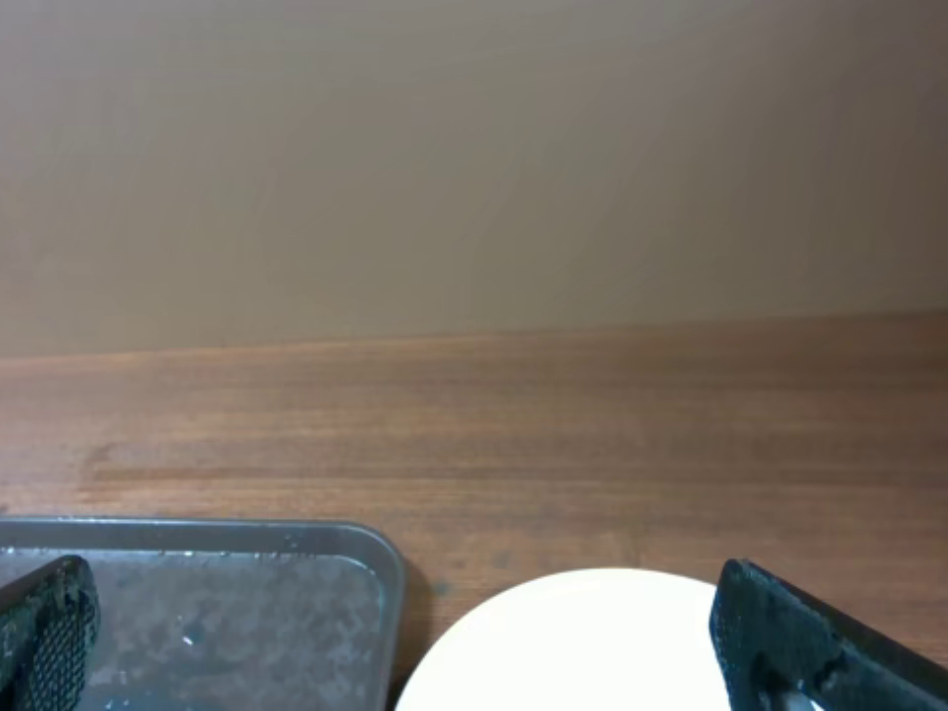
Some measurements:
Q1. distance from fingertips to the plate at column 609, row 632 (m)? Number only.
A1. 0.226

